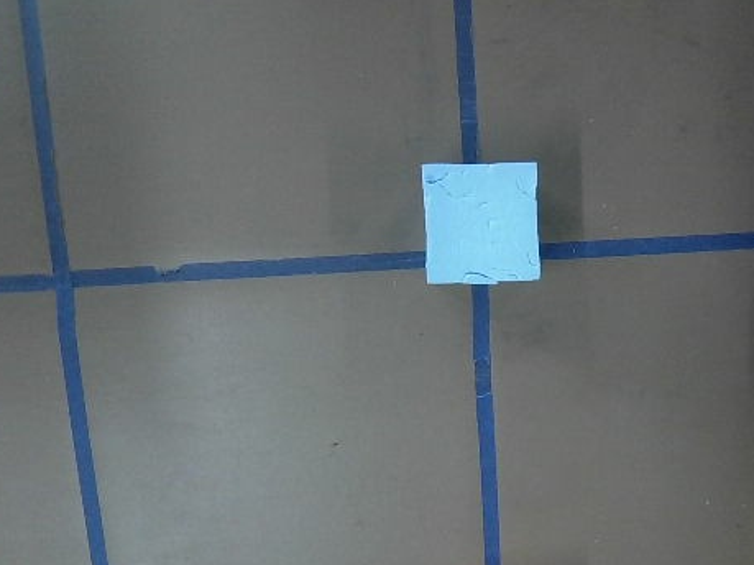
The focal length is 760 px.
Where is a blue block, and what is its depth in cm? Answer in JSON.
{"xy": [482, 212], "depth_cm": 39.1}
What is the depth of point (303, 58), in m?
0.43
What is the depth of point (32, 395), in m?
0.46
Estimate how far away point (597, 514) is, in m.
0.48
